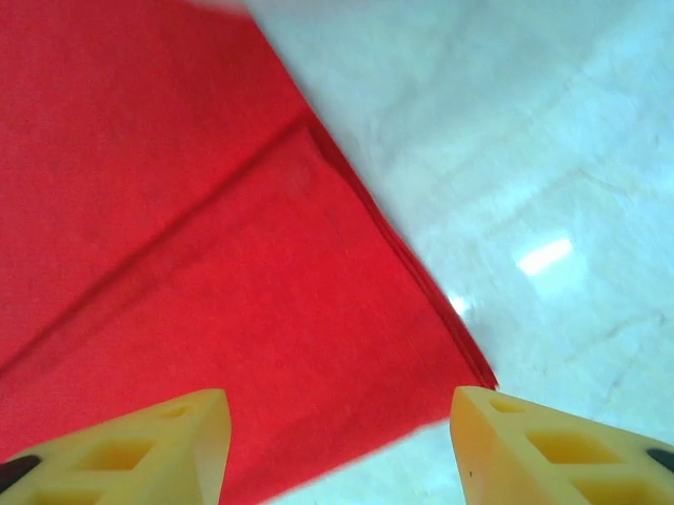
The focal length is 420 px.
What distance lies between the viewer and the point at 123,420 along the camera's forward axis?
75 millimetres

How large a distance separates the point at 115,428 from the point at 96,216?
0.114 meters

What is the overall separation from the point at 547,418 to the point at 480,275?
9.0 centimetres

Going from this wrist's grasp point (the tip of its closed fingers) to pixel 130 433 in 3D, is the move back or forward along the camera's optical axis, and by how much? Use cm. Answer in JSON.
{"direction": "back", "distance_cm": 2.2}

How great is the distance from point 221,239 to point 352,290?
0.180 feet

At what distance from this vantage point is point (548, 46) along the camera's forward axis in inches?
5.04

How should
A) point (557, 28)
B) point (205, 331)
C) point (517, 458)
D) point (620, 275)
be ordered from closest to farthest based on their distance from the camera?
1. point (517, 458)
2. point (557, 28)
3. point (620, 275)
4. point (205, 331)

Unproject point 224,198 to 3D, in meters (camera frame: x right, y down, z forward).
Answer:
(-0.040, -0.021, 0.154)

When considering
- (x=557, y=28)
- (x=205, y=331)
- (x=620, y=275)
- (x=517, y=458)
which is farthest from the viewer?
(x=205, y=331)

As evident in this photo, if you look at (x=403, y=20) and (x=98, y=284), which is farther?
(x=98, y=284)

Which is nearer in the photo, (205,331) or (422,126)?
(422,126)

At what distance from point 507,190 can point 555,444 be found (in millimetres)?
96

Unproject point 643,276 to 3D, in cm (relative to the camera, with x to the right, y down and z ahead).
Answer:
(11.6, 0.8, 15.3)

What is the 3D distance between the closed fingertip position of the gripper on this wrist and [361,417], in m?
0.103

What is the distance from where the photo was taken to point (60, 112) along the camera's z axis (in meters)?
0.147

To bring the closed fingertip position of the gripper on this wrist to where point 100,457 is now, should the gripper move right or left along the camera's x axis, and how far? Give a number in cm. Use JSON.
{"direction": "left", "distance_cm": 4.1}

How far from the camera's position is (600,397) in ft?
0.571

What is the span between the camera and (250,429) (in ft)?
0.640

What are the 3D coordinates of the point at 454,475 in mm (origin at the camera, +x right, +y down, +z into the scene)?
(59, 106, 197)

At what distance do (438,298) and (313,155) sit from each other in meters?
0.073

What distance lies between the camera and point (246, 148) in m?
0.147

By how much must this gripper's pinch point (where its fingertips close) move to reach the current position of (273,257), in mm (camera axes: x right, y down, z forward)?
(-24, -34, 69)

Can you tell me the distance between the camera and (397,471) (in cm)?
19.9

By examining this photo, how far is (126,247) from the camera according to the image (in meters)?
0.165

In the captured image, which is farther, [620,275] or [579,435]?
[620,275]

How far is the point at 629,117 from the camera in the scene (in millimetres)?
134

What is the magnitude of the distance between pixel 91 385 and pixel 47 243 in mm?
72
